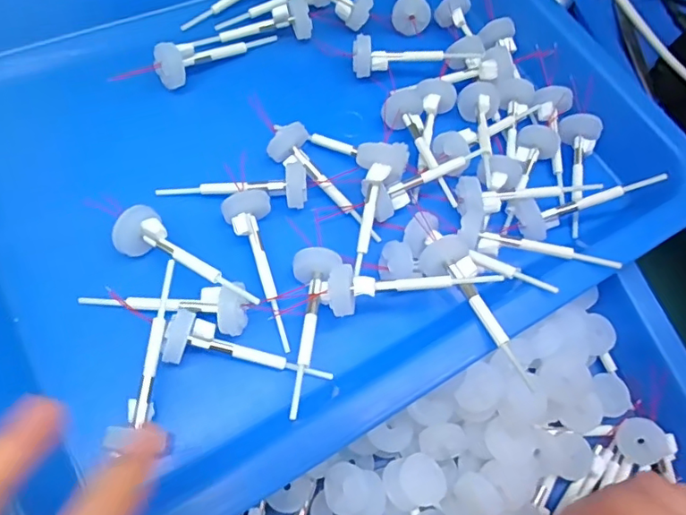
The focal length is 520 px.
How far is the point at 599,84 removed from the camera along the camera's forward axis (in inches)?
10.66

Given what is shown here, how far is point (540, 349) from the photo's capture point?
0.793ft

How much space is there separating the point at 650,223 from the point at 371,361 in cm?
15.4

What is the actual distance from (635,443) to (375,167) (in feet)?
0.603

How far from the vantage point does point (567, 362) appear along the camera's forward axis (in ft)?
0.777

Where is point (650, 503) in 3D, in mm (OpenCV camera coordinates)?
(112, 89, 192)

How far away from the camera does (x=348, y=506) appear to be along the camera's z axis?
0.733ft

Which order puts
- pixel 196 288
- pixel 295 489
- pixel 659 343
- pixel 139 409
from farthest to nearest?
1. pixel 659 343
2. pixel 295 489
3. pixel 196 288
4. pixel 139 409

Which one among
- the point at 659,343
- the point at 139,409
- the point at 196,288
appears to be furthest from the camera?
the point at 659,343

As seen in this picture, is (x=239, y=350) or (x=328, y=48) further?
(x=328, y=48)

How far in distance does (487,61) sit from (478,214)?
0.094 m

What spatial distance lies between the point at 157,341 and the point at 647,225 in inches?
9.06

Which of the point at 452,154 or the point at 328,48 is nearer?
the point at 452,154

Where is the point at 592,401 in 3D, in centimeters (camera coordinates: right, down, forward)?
(12.2, 7.1, 25.8)

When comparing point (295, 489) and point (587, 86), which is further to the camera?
point (587, 86)

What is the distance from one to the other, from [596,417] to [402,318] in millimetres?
116

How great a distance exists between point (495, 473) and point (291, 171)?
0.157 metres

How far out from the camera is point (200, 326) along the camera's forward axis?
202mm

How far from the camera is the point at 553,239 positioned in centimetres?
26.3

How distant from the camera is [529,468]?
9.12 inches

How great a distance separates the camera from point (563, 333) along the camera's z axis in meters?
0.246

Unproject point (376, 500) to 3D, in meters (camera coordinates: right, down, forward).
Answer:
(0.014, 0.103, 0.224)

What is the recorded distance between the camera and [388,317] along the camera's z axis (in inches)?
8.92
